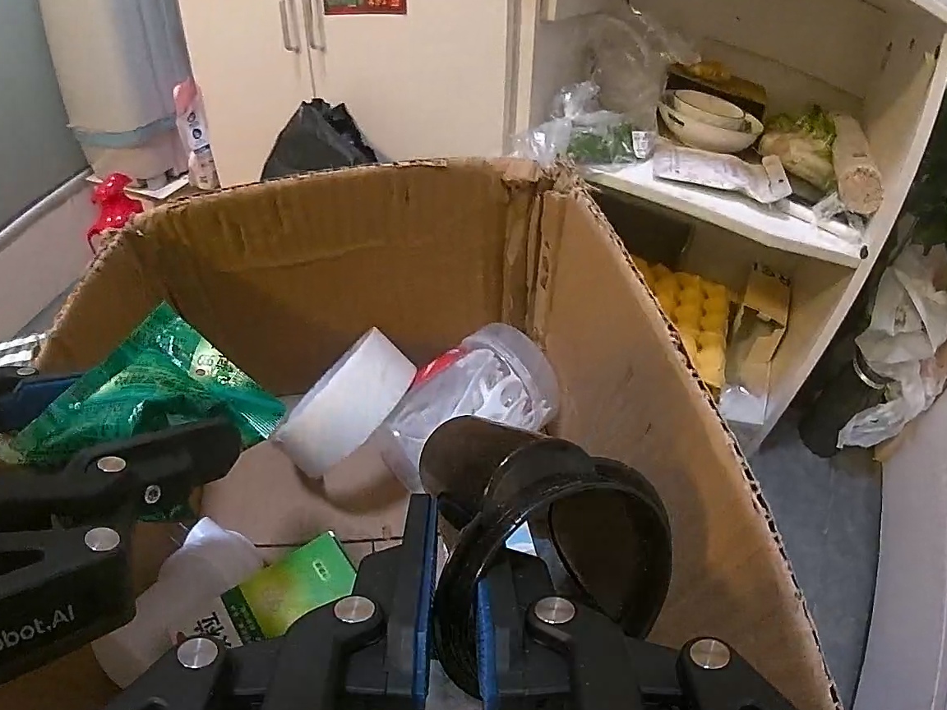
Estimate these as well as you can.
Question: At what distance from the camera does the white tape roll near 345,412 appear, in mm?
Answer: 223 mm

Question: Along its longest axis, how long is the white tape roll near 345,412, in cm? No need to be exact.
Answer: 7 cm

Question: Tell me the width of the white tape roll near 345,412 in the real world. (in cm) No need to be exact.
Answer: 3 cm

